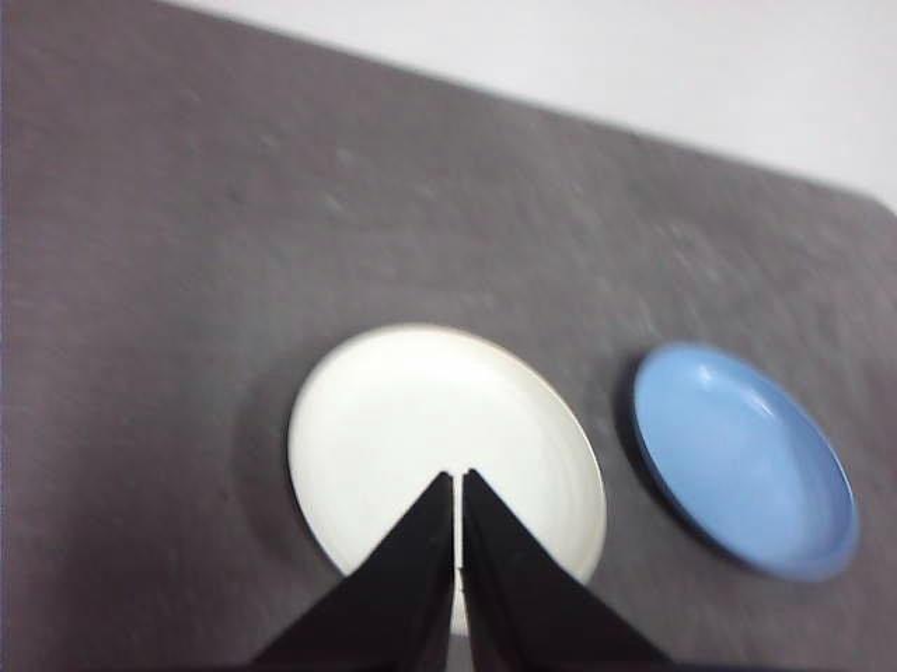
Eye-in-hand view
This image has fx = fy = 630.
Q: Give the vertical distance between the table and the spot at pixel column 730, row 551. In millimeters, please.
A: roughly 16 mm
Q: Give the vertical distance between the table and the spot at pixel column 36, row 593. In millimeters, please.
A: roughly 0 mm
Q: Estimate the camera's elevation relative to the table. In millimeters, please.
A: roughly 338 mm
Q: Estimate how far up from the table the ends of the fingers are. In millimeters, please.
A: roughly 235 mm
